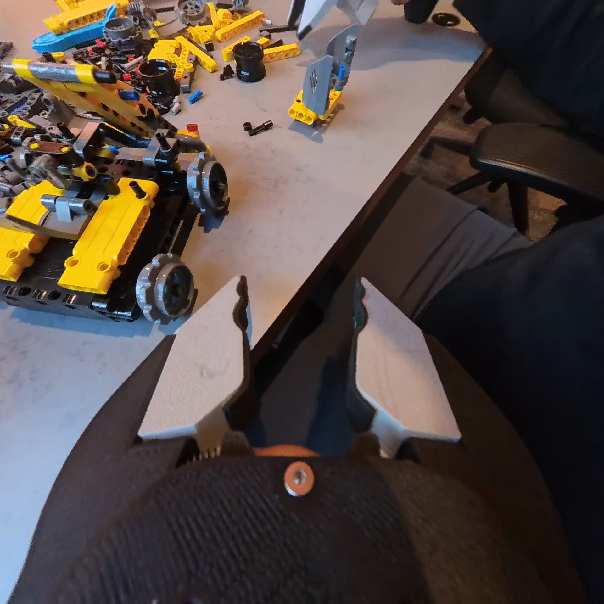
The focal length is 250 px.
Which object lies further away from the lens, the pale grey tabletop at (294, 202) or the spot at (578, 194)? the spot at (578, 194)
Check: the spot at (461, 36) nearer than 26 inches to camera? yes
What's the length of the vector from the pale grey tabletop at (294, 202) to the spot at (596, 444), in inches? approximately 8.2 inches
